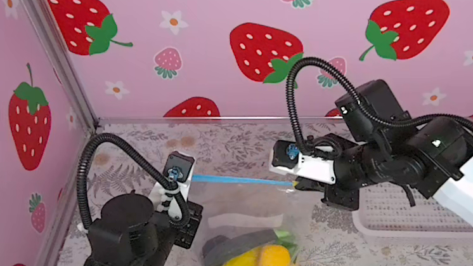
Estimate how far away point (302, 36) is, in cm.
108.8
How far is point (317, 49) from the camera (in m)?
1.115
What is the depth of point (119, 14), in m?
1.049
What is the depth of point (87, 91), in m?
1.197
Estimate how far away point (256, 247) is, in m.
0.869
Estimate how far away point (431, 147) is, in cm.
49.9
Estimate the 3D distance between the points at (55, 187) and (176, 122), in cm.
34.0
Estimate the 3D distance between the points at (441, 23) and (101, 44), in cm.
79.5
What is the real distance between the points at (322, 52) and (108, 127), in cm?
60.2
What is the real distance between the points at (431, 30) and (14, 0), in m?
0.897
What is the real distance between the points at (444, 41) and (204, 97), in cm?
61.7
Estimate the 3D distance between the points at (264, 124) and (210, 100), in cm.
15.5
